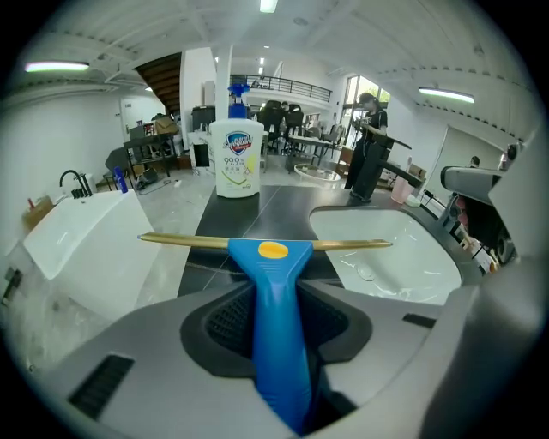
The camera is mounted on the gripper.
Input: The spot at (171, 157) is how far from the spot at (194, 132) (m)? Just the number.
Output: 1.09
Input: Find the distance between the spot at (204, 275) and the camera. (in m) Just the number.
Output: 0.14
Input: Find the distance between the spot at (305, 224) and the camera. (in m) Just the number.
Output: 0.23
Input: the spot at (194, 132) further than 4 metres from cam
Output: no
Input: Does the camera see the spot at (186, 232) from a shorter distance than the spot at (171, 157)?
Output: yes
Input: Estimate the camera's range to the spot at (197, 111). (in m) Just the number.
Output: 2.19
